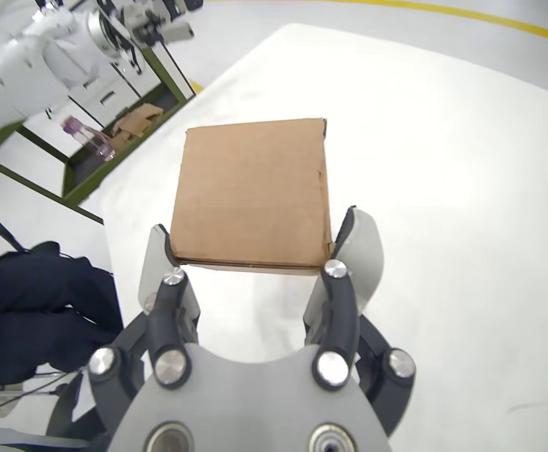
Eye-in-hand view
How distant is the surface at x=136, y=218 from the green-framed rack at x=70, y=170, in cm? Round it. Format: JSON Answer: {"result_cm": 89}
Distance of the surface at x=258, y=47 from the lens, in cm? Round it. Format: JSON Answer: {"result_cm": 47}
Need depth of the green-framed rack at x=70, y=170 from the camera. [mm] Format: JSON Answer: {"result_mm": 888}
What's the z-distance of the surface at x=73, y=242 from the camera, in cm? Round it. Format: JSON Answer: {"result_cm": 153}
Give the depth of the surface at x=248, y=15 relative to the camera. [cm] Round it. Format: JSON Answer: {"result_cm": 202}
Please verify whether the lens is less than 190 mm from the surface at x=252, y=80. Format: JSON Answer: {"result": false}
